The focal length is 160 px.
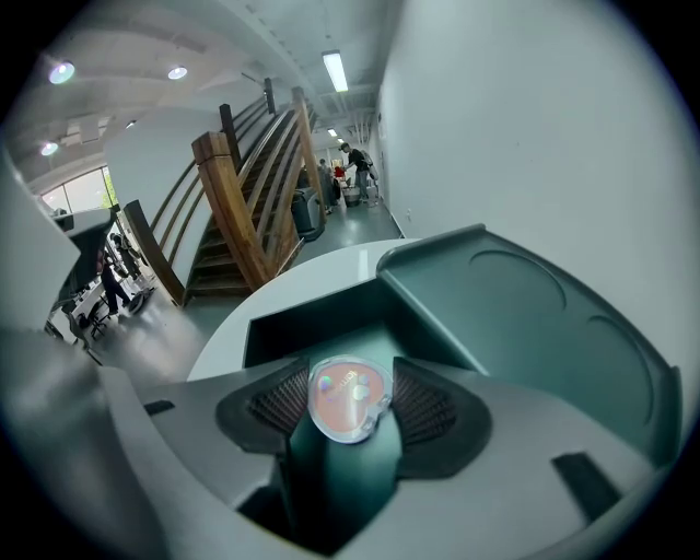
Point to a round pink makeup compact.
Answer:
[348, 397]

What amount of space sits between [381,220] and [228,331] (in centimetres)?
289.9

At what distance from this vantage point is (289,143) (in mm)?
1675

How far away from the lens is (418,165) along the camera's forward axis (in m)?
1.050

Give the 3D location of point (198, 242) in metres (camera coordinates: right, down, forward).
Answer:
(-2.044, -0.475, 1.771)

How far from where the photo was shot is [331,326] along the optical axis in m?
0.141

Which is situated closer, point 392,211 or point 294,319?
point 294,319

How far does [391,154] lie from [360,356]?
2.660 metres

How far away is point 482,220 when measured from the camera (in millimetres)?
472

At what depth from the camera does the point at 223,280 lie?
5.145ft

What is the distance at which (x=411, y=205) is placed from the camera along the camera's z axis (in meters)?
1.393

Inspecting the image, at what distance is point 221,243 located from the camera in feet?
5.279

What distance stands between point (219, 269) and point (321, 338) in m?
2.045

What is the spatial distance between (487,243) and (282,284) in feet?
0.879

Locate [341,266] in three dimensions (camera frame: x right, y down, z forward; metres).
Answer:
(-0.011, -0.017, 0.267)

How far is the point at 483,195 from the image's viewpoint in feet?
1.440

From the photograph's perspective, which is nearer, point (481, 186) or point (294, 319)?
point (294, 319)

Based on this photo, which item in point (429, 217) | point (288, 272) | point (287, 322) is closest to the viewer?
point (287, 322)
